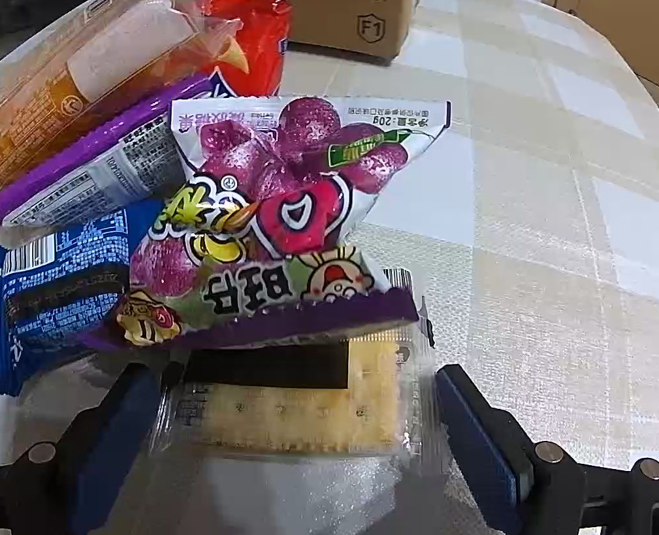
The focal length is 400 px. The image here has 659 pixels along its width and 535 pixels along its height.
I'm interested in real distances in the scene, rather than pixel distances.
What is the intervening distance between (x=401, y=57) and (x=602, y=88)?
0.204 meters

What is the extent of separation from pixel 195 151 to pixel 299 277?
0.155 ft

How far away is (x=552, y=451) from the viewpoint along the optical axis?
69mm

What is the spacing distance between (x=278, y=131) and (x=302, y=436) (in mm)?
88

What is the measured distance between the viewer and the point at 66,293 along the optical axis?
96 millimetres

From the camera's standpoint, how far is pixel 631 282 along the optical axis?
170 mm

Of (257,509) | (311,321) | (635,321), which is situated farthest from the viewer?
(635,321)

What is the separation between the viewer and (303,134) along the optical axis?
3.98 inches

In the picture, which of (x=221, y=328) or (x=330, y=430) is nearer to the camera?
(x=221, y=328)

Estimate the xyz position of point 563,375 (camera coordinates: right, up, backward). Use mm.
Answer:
(99, -44, -143)

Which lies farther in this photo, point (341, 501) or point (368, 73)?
point (368, 73)

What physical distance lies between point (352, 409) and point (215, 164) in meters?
0.080

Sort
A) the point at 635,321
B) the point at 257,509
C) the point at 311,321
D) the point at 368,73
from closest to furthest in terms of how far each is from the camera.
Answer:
the point at 311,321
the point at 257,509
the point at 635,321
the point at 368,73

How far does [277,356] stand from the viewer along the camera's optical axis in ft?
0.393

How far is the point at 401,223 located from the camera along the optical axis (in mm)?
180

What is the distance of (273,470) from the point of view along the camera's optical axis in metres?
0.118

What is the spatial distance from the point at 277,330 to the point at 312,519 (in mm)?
70

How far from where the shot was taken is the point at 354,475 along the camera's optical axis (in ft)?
0.387

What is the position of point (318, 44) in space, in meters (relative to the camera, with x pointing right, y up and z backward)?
(-0.005, 0.162, -0.261)

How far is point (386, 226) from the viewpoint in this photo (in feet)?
0.587

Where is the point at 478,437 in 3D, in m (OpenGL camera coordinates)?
(0.035, -0.039, -0.083)

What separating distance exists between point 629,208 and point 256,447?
0.247 metres

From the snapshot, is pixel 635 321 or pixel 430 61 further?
pixel 430 61
